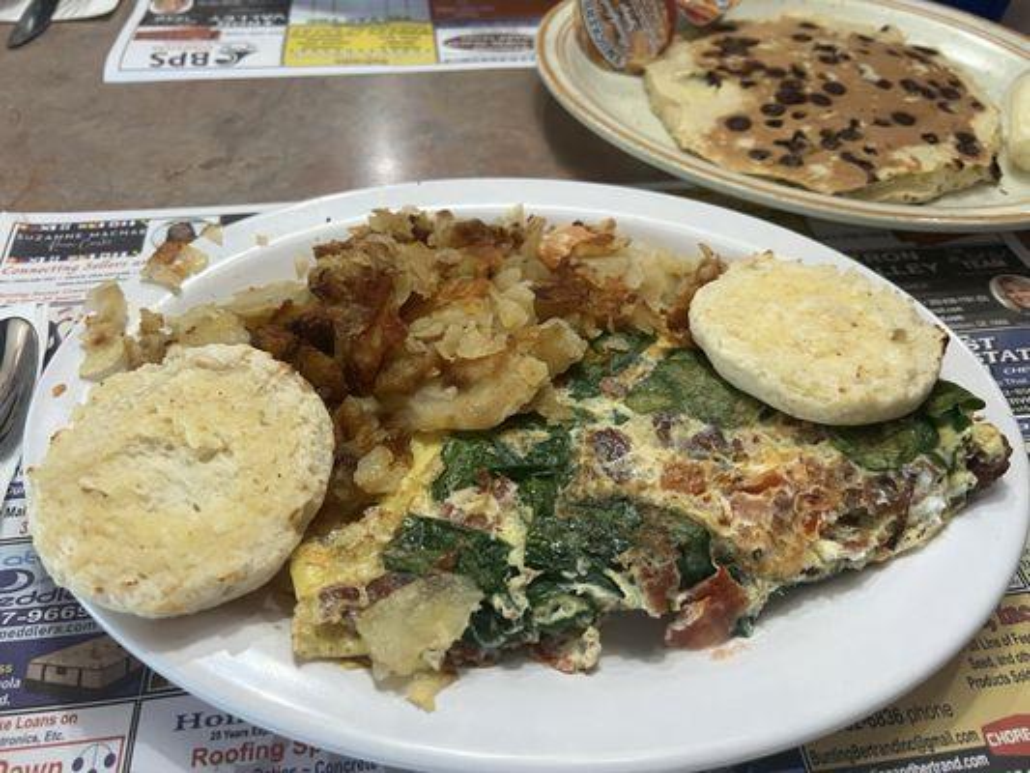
To grasp the omelette at (x=629, y=518), the gripper must open about 8.4 centimetres.
The direct distance between the cooked spinach leaf at (x=909, y=429) and the chocolate chip pancake at (x=828, y=111) works out to 23.2 centimetres.
Of the omelette at (x=629, y=518) and the chocolate chip pancake at (x=828, y=111), the lower depth value goes to the omelette.
At full length, the omelette at (x=629, y=518) measures close to 19.5 centimetres.
